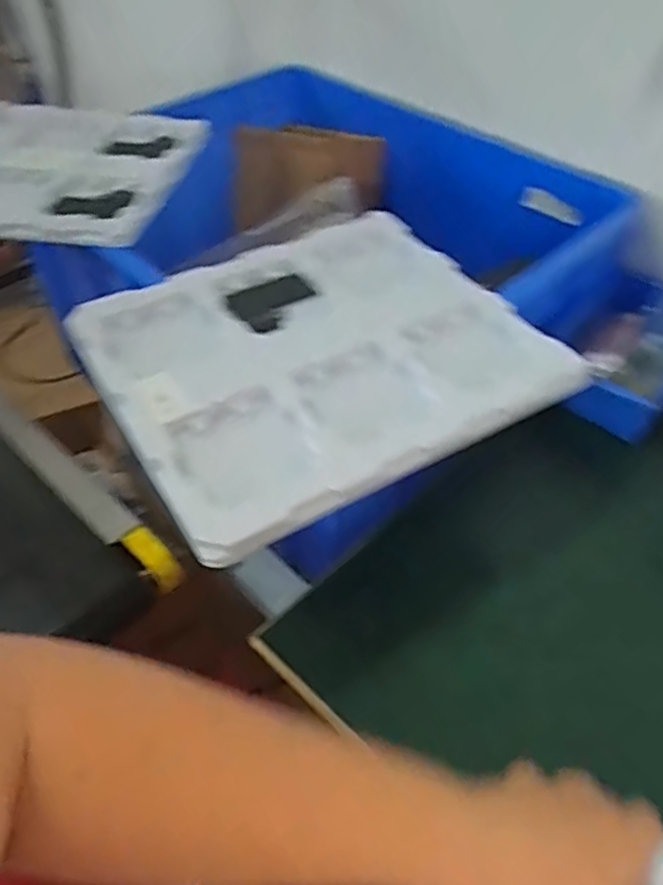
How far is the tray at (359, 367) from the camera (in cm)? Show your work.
Edge pixels: (194, 556), (587, 359)
True size: about 34.6 cm
Size in the image = sqrt((587 - 194)^2 + (556 - 359)^2) = 440 px
Focal length: about 680 px
Depth = focal length * true size / size in the image = 680 * 34.6 / 440 = 53.5 cm
